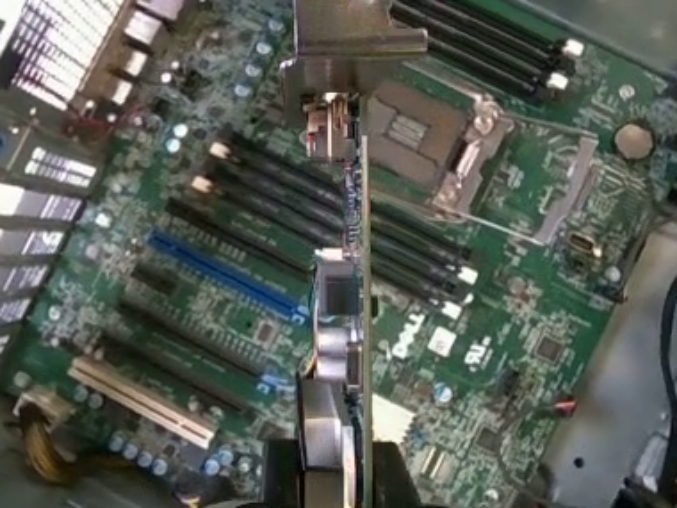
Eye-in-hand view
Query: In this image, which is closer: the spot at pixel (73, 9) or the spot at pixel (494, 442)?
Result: spot at pixel (73, 9)
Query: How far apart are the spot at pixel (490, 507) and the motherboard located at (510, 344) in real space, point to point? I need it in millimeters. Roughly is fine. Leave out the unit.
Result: 85
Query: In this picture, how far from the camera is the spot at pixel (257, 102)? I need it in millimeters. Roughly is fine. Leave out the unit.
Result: 387
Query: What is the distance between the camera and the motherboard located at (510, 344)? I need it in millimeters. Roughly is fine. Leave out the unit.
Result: 387
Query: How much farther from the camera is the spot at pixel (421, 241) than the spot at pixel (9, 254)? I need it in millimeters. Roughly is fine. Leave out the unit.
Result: 63
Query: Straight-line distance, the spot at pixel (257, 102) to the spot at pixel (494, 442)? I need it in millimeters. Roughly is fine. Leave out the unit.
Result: 221
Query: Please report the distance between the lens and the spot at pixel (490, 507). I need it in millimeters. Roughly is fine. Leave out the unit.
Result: 386
